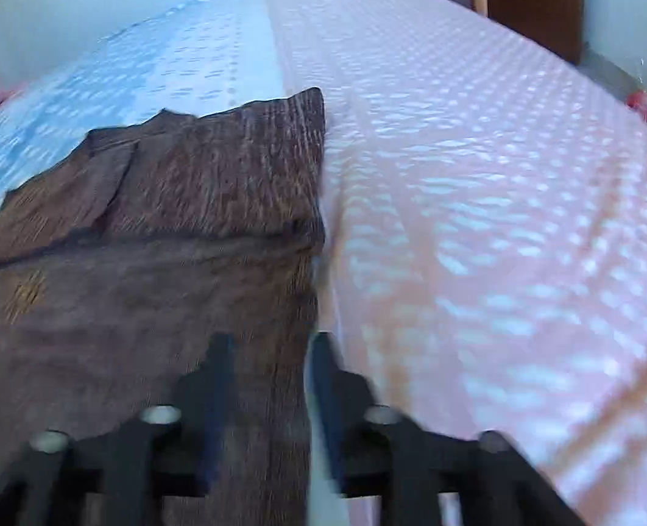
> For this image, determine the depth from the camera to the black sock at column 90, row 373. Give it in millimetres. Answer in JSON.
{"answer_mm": null}
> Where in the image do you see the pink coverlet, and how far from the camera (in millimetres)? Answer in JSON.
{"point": [507, 205], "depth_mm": 232}
